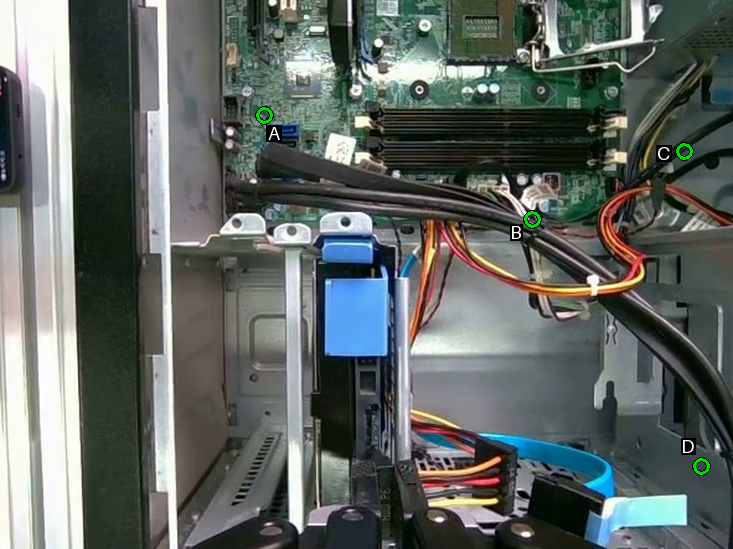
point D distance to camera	235 millimeters
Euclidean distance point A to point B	170 millimeters
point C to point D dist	178 millimeters
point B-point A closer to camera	point B
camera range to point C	294 millimeters
